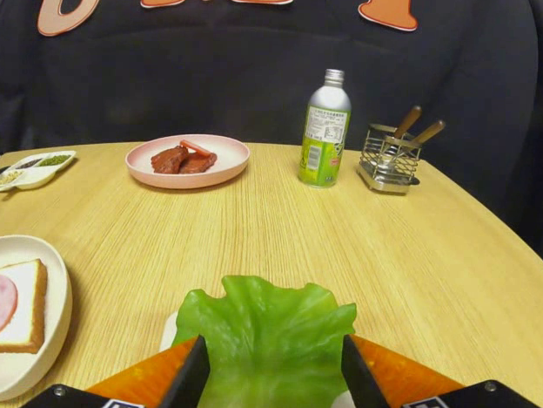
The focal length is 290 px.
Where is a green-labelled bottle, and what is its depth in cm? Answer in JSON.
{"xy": [325, 130], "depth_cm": 37.2}
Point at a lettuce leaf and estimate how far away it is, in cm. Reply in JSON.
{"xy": [264, 363], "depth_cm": 15.1}
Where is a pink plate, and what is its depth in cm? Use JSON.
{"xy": [188, 180], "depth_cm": 37.0}
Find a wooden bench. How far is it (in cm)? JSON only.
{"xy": [321, 250], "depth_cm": 29.4}
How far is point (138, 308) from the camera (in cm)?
20.3
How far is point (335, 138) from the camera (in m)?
0.38
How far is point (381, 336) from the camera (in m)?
0.20
